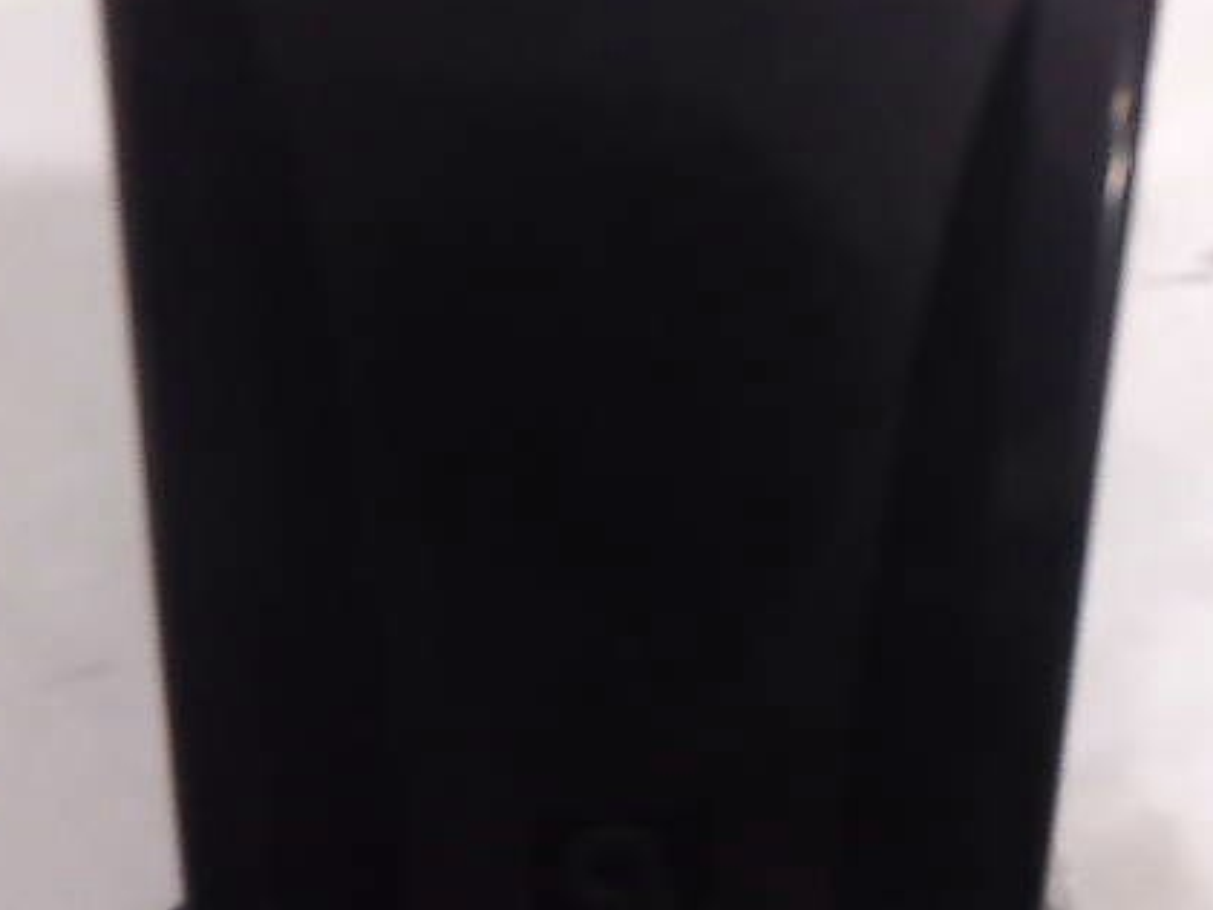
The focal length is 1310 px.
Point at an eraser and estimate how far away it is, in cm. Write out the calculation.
Location: (629, 390)
Endpoints: (142, 410), (1102, 410)
Size in pixels = 1102 − 142 = 960 px
Actual size ≈ 4.8 cm
Depth = focal length × actual size / size in pixels = 1310 × 4.8 / 960 = 6.5 cm
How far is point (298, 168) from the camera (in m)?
0.063
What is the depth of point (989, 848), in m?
0.072
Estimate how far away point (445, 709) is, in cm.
7.0
